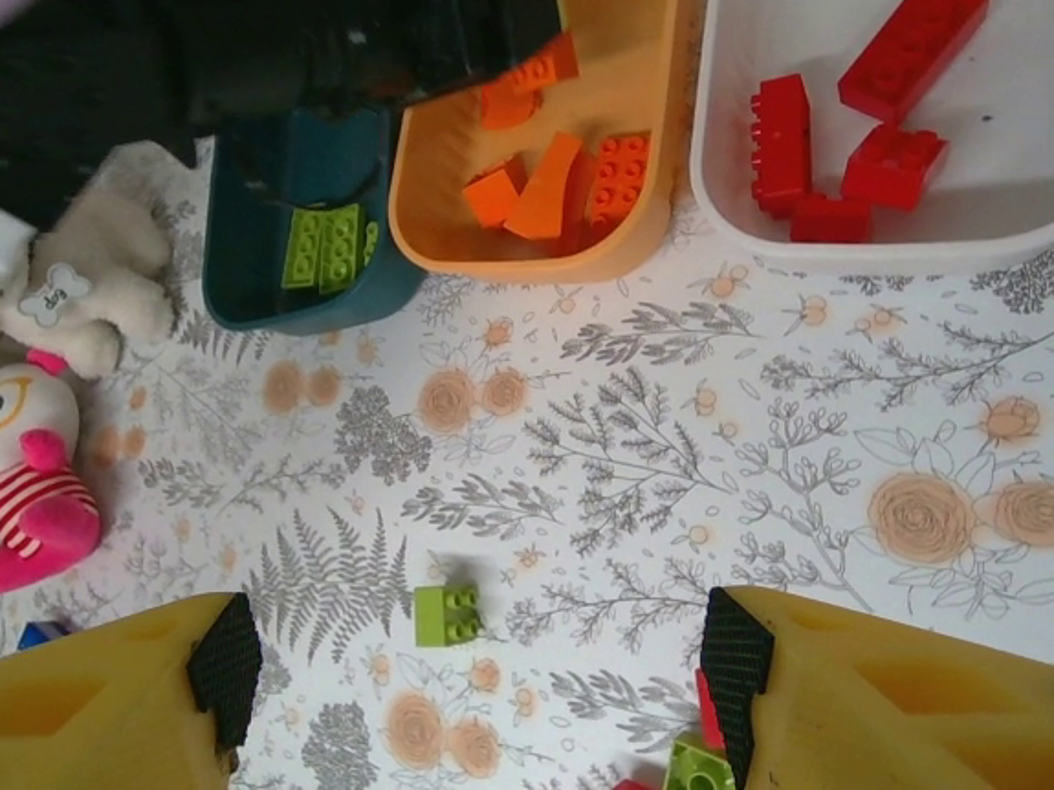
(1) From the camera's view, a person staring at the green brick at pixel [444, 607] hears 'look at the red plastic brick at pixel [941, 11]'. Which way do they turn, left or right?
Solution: right
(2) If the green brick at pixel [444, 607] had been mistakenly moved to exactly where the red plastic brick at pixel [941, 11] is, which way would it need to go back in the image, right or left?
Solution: left
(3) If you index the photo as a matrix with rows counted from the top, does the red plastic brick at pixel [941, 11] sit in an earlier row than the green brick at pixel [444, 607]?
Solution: yes
